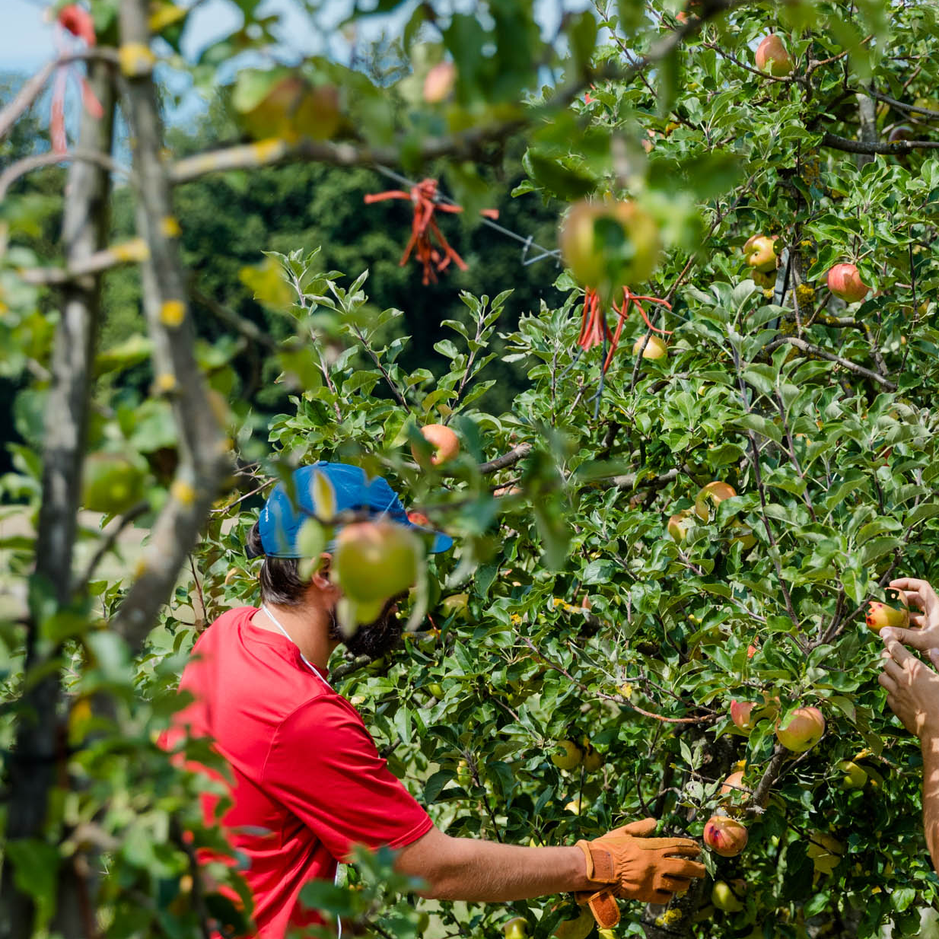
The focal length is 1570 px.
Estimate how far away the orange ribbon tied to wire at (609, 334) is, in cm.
276.4
